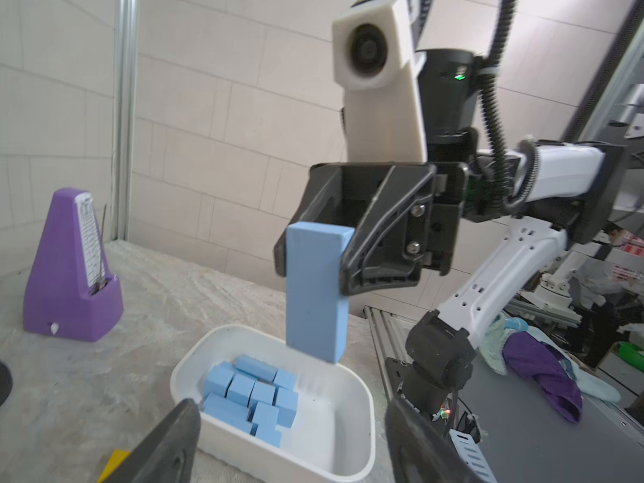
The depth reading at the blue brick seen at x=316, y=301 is 13.3 cm.
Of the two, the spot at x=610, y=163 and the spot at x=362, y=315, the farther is the spot at x=362, y=315.
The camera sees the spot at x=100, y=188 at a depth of 60.4 cm.
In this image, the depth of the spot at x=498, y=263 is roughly 42.1 cm.
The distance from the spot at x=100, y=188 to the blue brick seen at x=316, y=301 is 72.6 cm.
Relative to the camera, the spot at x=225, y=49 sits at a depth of 59.1 cm.
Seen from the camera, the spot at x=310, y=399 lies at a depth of 39.4 cm.
